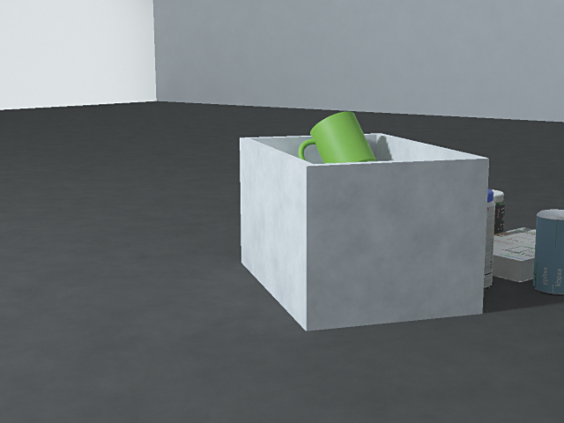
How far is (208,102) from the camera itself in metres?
6.238

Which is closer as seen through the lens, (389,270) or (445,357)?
(445,357)

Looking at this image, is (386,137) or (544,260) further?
(386,137)

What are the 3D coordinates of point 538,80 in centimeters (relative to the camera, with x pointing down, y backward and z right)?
(-71.8, -447.5, 140.5)

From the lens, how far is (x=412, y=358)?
980 mm

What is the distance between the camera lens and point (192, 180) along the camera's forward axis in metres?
2.394

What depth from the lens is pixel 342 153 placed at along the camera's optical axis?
1.331 m

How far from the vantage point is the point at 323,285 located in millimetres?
1074

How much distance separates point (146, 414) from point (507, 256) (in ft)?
2.355

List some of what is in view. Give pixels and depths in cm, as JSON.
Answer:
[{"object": "mug", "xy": [339, 140], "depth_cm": 133.6}]

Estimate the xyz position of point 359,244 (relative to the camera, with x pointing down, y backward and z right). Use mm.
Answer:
(44, -1077, 103)

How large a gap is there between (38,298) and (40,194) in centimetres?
98.5

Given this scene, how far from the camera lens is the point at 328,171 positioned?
104.7cm

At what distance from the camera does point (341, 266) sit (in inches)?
42.35

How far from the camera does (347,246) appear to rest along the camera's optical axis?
1073 millimetres

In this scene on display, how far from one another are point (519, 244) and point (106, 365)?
77.3cm

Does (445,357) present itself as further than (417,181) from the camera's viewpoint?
No

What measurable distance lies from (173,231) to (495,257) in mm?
680
